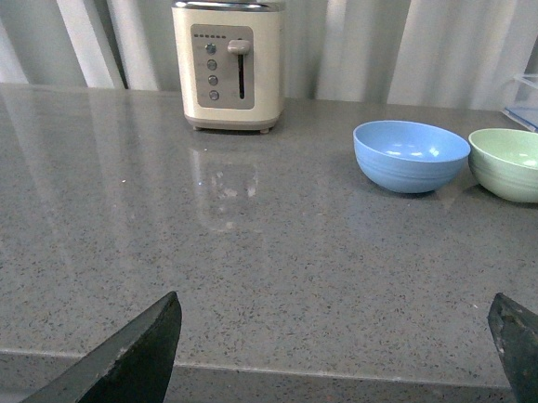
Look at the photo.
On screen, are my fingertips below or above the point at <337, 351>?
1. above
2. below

1.

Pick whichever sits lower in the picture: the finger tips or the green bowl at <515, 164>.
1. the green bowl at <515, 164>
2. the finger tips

2.

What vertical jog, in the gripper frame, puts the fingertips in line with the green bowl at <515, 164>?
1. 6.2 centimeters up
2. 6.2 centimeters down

2.

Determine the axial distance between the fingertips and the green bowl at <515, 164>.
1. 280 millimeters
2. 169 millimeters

1.

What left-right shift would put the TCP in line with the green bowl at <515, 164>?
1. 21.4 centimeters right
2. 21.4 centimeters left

1.

